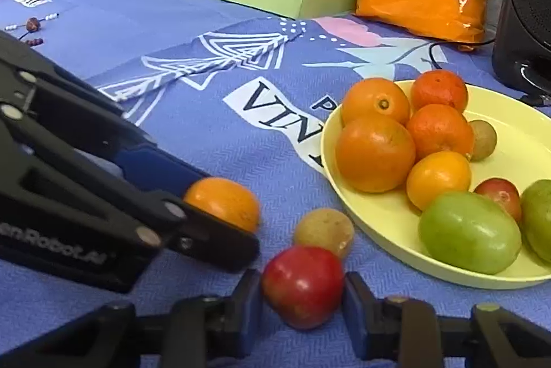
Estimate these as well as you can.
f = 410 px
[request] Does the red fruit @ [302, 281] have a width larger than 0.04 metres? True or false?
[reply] false
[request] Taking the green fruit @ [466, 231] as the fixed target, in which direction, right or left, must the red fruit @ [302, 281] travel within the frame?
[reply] right
